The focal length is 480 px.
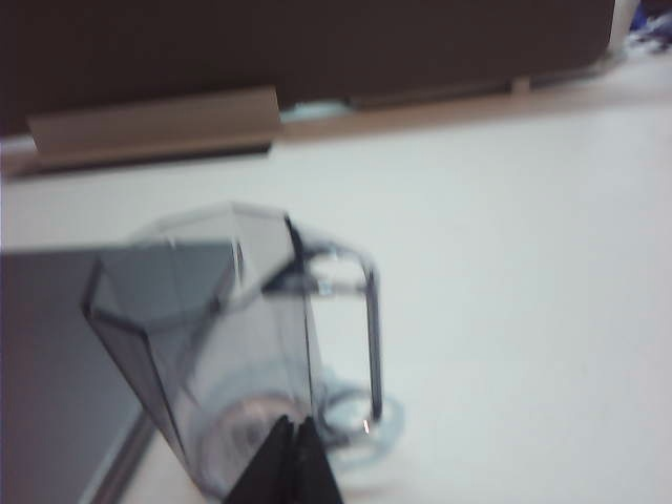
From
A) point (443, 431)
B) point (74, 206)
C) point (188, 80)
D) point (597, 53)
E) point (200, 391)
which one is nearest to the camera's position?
point (200, 391)

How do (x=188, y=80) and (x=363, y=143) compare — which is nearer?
(x=363, y=143)

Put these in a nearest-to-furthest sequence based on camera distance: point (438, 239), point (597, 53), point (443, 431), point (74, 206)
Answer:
point (443, 431)
point (438, 239)
point (74, 206)
point (597, 53)

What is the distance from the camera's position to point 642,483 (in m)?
0.19

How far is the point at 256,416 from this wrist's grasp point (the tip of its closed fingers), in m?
0.10

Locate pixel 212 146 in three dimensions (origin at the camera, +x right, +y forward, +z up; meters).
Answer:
(-0.173, 0.639, 0.139)

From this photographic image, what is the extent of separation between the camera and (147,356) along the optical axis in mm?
155

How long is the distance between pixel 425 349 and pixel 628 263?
0.486 feet

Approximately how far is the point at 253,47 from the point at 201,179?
0.683 feet

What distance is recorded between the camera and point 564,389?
23.2cm

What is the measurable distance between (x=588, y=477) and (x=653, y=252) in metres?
0.18

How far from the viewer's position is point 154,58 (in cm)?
64.7

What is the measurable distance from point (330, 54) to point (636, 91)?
0.38 meters

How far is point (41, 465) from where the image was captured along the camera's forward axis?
0.707 ft

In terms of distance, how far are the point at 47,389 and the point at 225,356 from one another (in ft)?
0.50

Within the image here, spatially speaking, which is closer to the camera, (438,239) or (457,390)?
(457,390)

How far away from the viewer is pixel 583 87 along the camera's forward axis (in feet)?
2.04

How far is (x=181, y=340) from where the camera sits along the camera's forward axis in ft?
0.51

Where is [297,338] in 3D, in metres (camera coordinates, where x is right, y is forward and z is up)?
(-0.017, 0.181, -0.033)

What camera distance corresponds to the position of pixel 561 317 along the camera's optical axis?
0.27m

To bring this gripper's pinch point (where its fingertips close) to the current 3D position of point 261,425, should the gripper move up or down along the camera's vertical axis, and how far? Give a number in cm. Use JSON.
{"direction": "down", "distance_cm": 3.2}

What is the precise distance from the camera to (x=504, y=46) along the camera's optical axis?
1.956ft

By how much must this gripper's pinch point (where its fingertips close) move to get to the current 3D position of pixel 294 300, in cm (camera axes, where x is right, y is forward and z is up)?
(-0.8, 7.5, 1.9)

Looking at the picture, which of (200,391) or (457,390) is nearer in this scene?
(200,391)

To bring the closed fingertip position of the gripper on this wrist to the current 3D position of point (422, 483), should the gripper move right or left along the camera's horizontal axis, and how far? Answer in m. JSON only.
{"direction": "right", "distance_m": 0.043}

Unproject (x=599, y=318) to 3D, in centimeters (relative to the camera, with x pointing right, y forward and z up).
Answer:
(14.3, 26.8, -3.8)

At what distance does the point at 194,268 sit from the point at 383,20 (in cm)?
42.1
